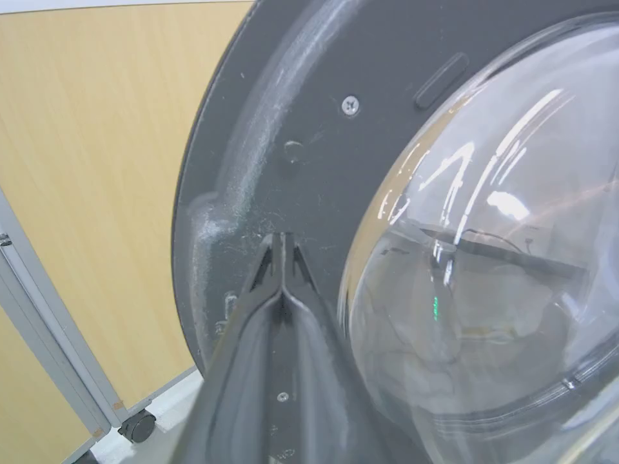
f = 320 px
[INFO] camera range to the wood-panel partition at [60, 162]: 0.478 metres
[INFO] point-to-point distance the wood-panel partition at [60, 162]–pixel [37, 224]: 0.113 metres
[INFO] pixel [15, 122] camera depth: 0.423 metres
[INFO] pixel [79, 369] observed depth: 0.606 metres
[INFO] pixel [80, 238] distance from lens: 0.537 metres
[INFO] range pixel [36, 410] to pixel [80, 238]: 0.364 metres
